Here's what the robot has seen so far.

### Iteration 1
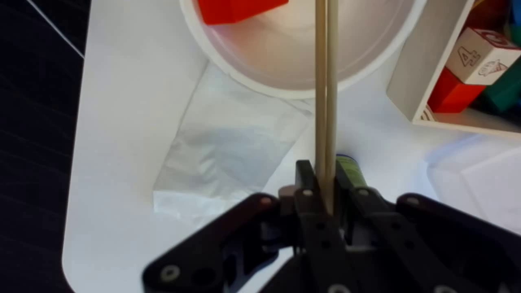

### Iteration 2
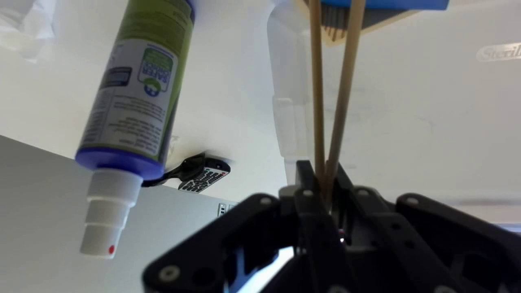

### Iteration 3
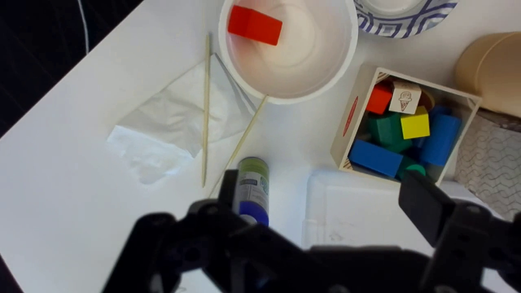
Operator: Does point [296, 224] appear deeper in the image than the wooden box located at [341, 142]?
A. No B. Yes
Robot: B
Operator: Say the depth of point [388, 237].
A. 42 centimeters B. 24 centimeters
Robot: A
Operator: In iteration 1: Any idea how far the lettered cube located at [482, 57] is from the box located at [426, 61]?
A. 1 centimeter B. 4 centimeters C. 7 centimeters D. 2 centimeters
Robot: B
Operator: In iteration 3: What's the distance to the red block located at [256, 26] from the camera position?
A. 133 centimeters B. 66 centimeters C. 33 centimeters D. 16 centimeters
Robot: C
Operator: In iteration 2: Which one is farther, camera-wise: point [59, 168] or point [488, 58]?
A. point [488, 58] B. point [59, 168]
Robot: B
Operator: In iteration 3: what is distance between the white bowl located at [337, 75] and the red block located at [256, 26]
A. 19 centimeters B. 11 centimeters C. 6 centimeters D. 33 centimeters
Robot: B
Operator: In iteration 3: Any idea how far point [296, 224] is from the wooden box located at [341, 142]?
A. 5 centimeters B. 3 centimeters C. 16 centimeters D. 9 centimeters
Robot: C
